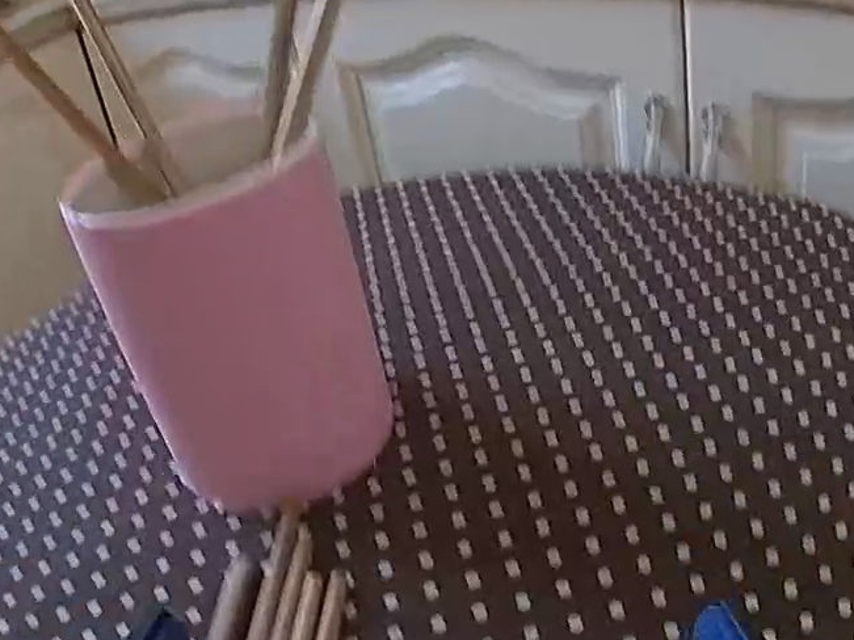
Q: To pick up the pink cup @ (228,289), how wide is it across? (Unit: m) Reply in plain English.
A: The physical width of the pink cup @ (228,289) comes out to 0.075 m.
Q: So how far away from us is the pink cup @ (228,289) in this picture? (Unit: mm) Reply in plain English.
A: The range from the camera to the pink cup @ (228,289) is 211 mm.
